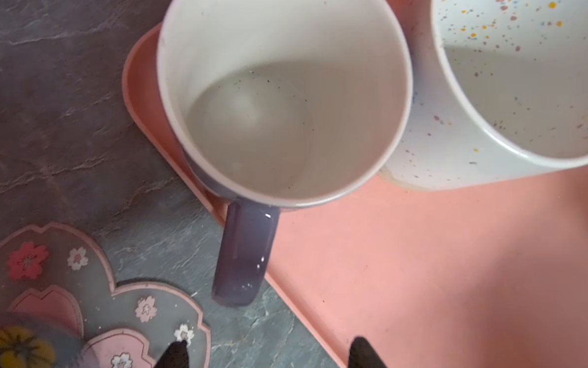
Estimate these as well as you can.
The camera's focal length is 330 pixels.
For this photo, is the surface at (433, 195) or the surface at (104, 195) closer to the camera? The surface at (104, 195)
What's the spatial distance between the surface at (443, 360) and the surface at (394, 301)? Around 1.6 inches
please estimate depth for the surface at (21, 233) Around 6.2 inches
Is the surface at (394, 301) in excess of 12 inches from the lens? Nope
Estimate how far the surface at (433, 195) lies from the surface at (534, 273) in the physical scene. Around 3.1 inches
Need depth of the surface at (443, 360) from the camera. Around 7.9 inches
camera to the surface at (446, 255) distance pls Around 8.3 inches
